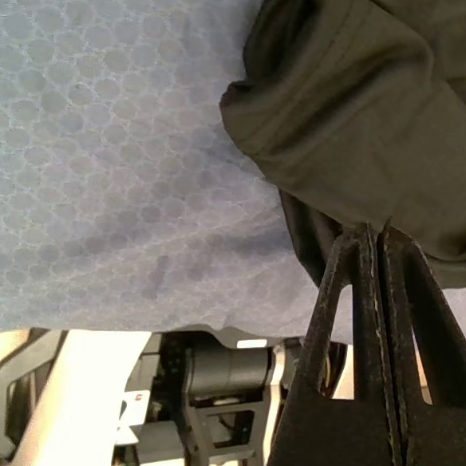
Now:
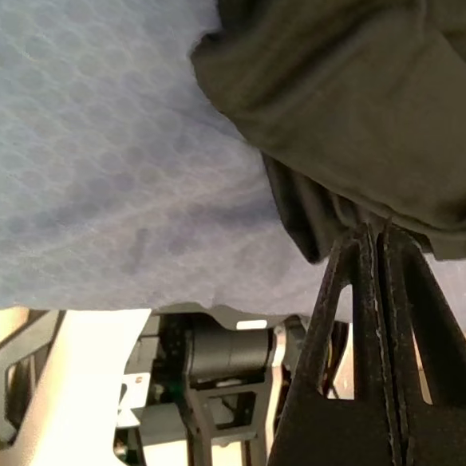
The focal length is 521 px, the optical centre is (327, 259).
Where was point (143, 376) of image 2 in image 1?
[143, 393]
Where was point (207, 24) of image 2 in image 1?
[234, 74]
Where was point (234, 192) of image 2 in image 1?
[251, 224]
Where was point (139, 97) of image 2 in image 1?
[168, 137]
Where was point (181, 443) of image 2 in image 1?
[179, 461]
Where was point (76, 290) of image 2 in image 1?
[97, 312]
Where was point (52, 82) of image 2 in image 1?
[90, 124]
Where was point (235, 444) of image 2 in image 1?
[233, 463]
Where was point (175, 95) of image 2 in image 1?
[201, 136]
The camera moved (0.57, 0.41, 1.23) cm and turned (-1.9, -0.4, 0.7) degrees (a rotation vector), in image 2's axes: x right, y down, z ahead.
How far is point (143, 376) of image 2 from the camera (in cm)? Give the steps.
Same point in image 1: (143, 393)
Lens distortion: small
Corrected for the turn = (143, 393) rotated by (1.9, 0.4, -0.7) degrees = (150, 377)
Parallax in x = 150 - 143 = 7 px, too small to triangulate
Depth by eye ≈ 71.6 cm
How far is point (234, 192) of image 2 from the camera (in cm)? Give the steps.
Same point in image 1: (251, 224)
Lens distortion: small
Corrected for the turn = (251, 224) rotated by (1.9, 0.4, -0.7) degrees = (254, 208)
Parallax in x = 254 - 234 = 20 px
Pixels from centre = 254 - 327 = -73 px
Depth = (focal length · move right - pixels from centre · move ahead) / parallax = (521 · 0.57 - (-73) · 1.23) / 20 = (296.97 - (-89.79)) / 20 = 386.76 / 20 = 19.3 cm
